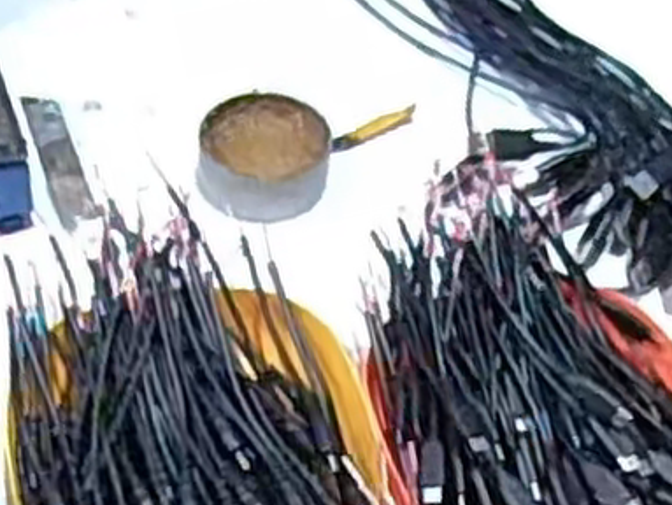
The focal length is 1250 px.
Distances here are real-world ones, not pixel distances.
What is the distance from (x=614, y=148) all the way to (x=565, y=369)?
17.0 cm

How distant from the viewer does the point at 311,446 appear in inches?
18.97

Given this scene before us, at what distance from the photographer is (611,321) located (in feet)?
1.746

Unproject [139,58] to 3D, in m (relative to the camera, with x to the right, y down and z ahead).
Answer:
(-0.105, -0.104, 0.667)

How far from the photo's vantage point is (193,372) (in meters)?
0.489

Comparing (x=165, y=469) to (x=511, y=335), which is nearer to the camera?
(x=165, y=469)

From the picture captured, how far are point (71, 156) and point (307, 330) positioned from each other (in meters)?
0.172

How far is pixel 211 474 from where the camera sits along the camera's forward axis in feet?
1.518

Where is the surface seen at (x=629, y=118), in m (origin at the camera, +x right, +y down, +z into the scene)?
(0.149, -0.068, 0.644)

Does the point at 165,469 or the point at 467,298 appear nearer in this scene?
the point at 165,469

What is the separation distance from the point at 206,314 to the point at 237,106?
0.488 ft

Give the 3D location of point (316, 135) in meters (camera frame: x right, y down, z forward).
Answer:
(-0.009, -0.056, 0.606)

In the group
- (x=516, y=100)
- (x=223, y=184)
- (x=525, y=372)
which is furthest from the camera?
(x=516, y=100)

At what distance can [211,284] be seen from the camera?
1.680 ft

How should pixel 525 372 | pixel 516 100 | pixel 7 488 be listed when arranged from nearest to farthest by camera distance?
1. pixel 7 488
2. pixel 525 372
3. pixel 516 100

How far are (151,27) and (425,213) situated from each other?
22.5cm

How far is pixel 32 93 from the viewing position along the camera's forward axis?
64.8cm

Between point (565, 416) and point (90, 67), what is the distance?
32.2cm

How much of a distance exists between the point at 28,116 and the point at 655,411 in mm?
339

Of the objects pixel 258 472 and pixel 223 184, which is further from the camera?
pixel 223 184

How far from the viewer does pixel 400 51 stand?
0.686 meters

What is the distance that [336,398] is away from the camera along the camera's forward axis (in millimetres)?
500

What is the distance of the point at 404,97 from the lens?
658mm
